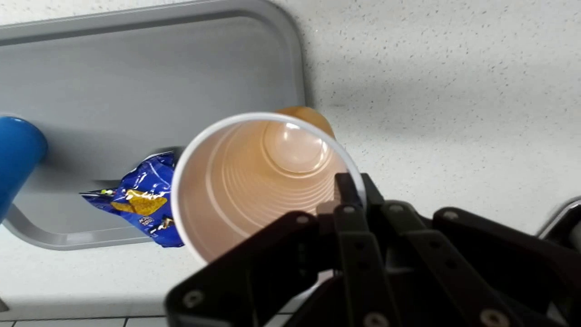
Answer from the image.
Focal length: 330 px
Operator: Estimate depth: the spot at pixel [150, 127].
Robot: about 36.9cm
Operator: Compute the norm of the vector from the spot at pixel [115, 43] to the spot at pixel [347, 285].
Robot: about 32.5cm
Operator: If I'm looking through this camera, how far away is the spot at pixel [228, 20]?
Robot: about 30.4cm
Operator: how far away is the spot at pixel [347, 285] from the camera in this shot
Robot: about 8.1cm
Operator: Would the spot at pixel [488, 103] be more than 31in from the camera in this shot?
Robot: no
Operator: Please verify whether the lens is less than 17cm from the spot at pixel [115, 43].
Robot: no
